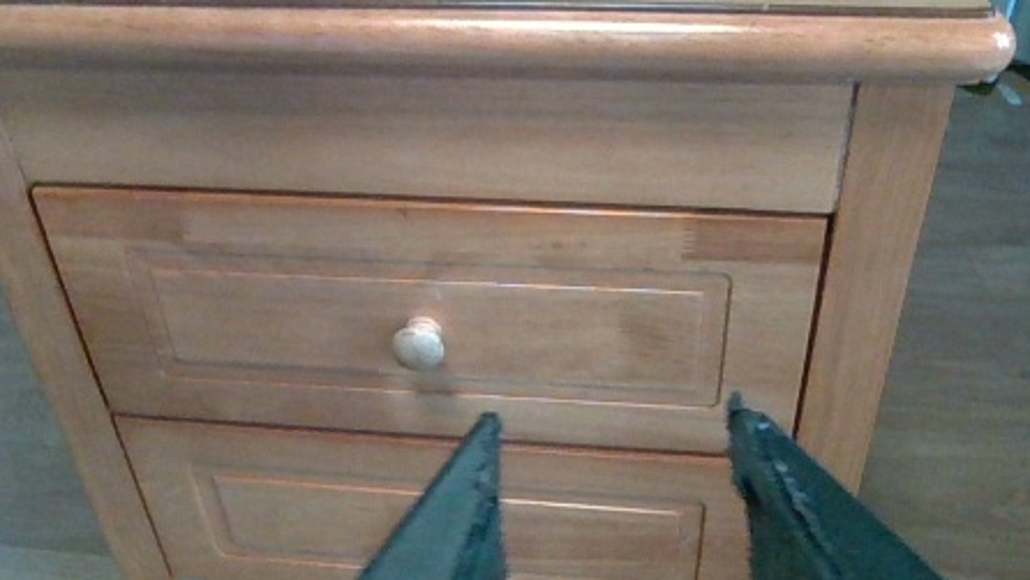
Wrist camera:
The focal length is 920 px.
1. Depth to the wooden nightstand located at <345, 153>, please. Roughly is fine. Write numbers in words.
four hundred eight millimetres
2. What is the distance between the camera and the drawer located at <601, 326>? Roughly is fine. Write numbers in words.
four hundred forty-one millimetres
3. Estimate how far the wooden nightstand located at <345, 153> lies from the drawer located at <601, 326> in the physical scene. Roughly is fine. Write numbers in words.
one hundred forty-five millimetres
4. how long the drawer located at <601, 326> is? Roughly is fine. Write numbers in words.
three hundred seventy millimetres
